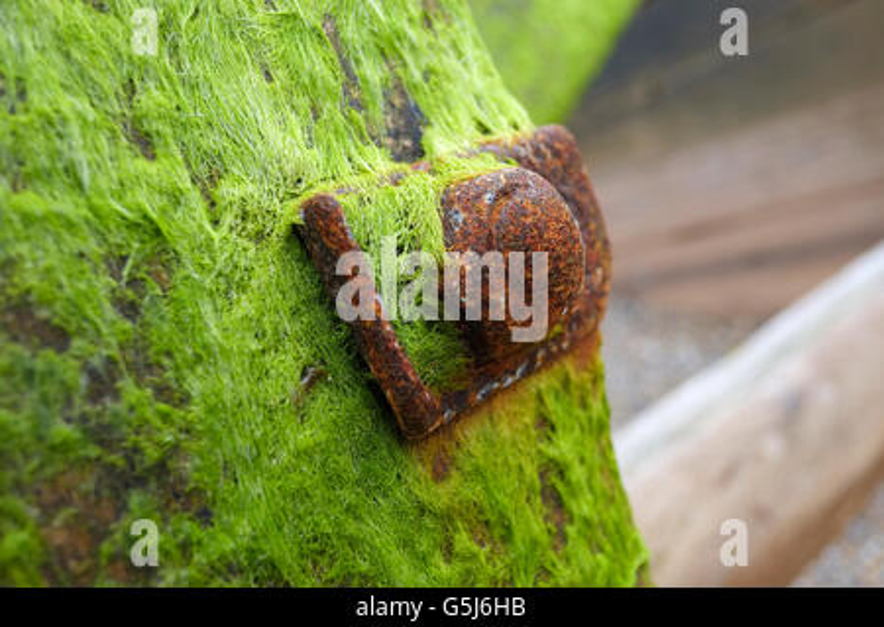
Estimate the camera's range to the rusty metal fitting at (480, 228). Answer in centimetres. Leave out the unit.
28.9
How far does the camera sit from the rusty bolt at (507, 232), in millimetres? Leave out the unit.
287
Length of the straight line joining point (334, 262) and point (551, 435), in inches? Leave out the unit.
4.3
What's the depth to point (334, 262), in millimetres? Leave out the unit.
273
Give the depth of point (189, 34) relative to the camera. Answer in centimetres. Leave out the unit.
27.5
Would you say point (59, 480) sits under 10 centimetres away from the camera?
no
